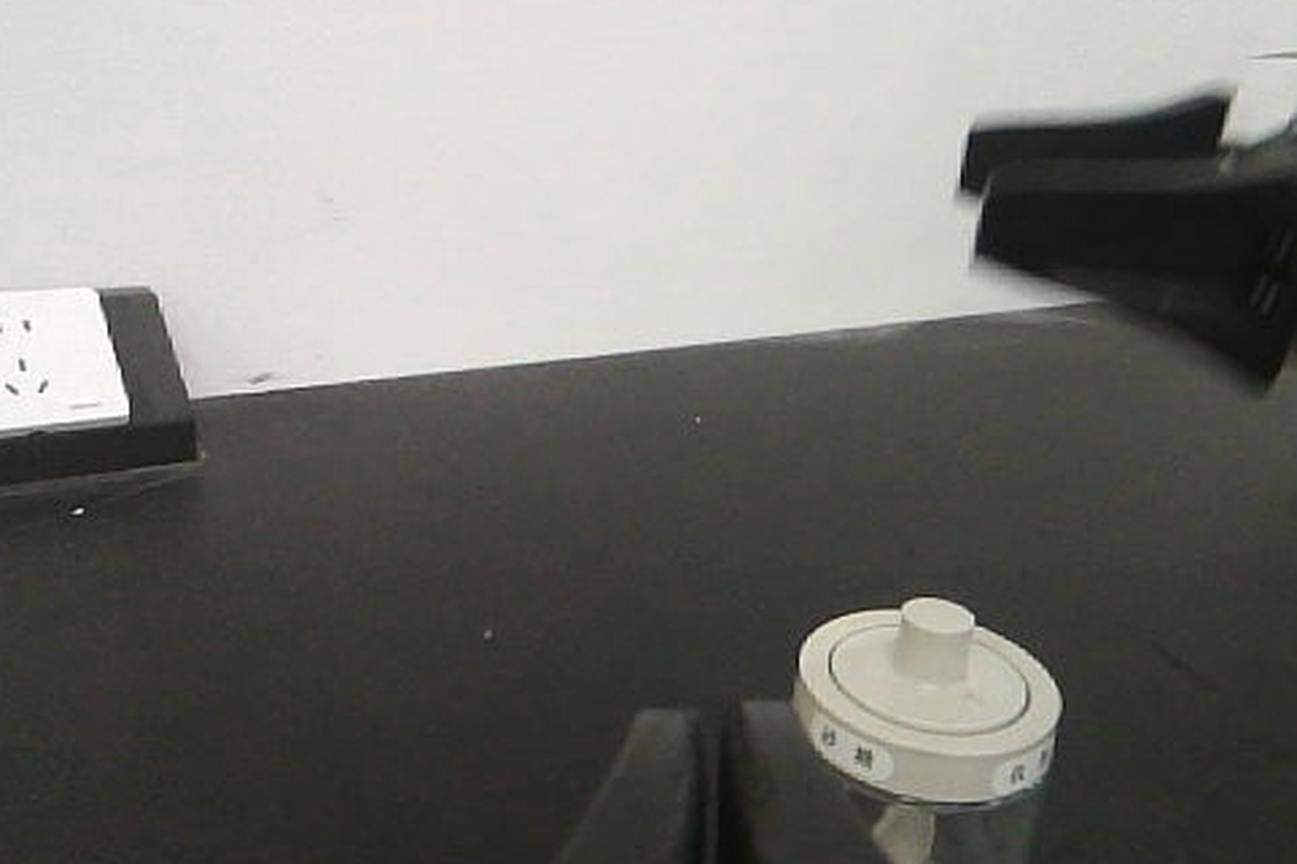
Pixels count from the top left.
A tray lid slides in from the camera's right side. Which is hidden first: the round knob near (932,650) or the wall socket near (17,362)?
the round knob
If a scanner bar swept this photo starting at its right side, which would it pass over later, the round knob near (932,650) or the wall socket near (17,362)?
the wall socket
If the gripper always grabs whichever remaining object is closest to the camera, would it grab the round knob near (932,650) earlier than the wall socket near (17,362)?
yes
